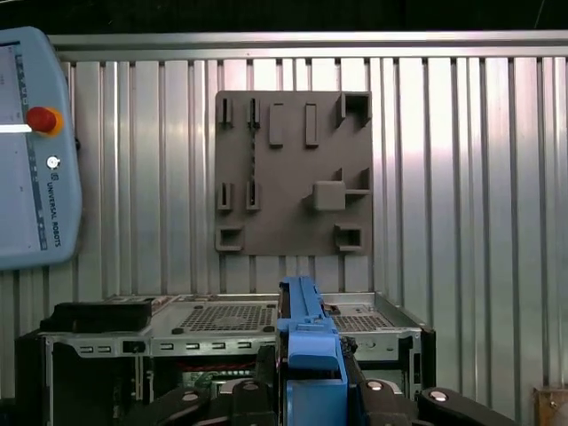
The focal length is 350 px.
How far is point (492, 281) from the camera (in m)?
0.473
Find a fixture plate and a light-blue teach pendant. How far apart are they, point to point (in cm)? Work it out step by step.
Fixture plate: at (294, 173), depth ≈ 46.1 cm
Light-blue teach pendant: at (35, 145), depth ≈ 42.7 cm
Difference across the image ≈ 32.0 cm
Depth difference = 46.1 − 42.7 = 3.4 cm
Straight-line distance = √(difference across the image² + depth difference²) = √(32.0² + 3.4²) = 32.2 cm
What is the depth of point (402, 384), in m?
0.312
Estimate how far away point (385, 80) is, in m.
0.473
